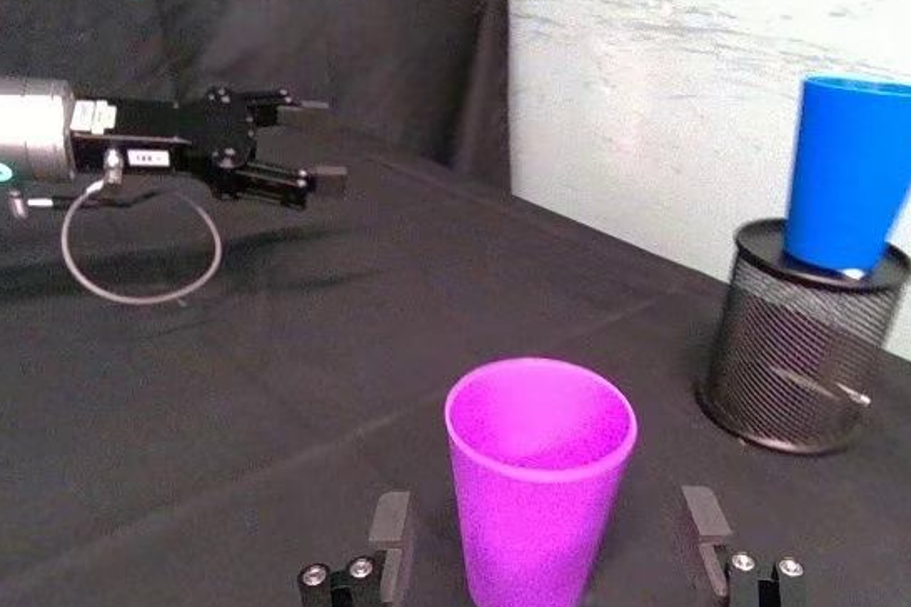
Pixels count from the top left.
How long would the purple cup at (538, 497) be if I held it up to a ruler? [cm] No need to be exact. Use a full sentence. A ruler laid along the purple cup at (538, 497) would read about 9 centimetres.
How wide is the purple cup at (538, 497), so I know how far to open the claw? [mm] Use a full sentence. The real-world width of the purple cup at (538, 497) is close to 54 millimetres.
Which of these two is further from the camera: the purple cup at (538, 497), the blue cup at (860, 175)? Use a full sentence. Of the purple cup at (538, 497) and the blue cup at (860, 175), the one farther from the camera is the blue cup.
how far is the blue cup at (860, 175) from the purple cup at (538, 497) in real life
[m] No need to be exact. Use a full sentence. The straight-line distance between the purple cup at (538, 497) and the blue cup at (860, 175) is 0.21 metres.
